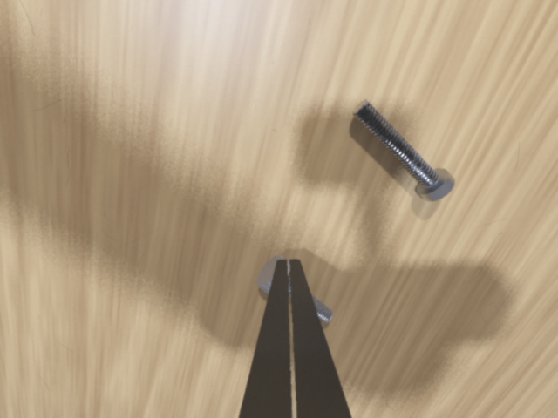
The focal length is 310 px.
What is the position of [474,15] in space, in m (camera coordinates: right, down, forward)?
(0.076, -0.075, 0.120)

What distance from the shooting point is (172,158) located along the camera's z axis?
14.3 cm

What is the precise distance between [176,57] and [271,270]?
0.103 metres

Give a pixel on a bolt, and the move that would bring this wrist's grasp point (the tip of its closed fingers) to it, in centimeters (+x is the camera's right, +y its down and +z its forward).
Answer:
(404, 153), offset (4.9, -4.8, -1.4)

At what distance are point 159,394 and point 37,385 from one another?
80 mm

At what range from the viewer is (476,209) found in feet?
0.501

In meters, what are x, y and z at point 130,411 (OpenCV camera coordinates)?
(-0.103, 0.140, 0.214)

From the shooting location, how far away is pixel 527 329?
184 millimetres

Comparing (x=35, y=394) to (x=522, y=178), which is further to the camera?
(x=35, y=394)

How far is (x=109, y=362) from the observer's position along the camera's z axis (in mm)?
195

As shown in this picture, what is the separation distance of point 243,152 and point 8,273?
0.147m

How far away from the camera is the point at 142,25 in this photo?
0.398 ft

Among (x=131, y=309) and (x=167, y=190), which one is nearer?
(x=167, y=190)

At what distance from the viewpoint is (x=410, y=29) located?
12.2cm

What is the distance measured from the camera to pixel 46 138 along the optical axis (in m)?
0.139

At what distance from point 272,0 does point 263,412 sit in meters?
0.135

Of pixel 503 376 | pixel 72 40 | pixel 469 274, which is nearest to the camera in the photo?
pixel 72 40

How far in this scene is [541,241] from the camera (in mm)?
160
